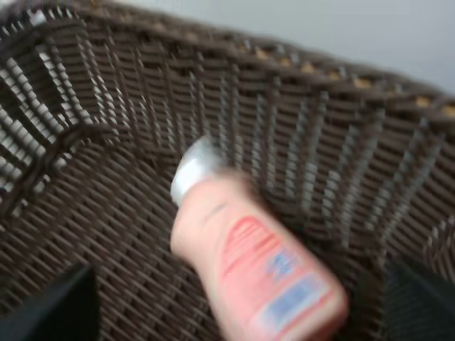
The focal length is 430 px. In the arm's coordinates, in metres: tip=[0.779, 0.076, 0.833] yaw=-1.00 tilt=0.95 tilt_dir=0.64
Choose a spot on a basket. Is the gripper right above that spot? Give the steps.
Basket: at (111, 87)
Where the gripper would land: (254, 332)
Offset right in the image: about -0.084 m
Offset up in the image: about 0.153 m
Image right, in the arm's axes = (cos(yaw), sin(yaw)) = (cos(-1.00), sin(-1.00)) = (0.540, -0.841)
Image up, in the arm's axes = (-sin(yaw), cos(yaw)) = (0.841, 0.540)
Move = offset right * image right + offset up * image up = -0.084 * (0.540, -0.841) + 0.153 * (0.841, 0.540) = (0.083, 0.153) m
Goal = tip + move = (0.779, 0.076) + (0.083, 0.153) = (0.862, 0.229) m
Distance to move = sqrt(0.083^2 + 0.153^2) = 0.174 m
Lined up (within 0.02 m)? 0.174 >= 0.02, so no
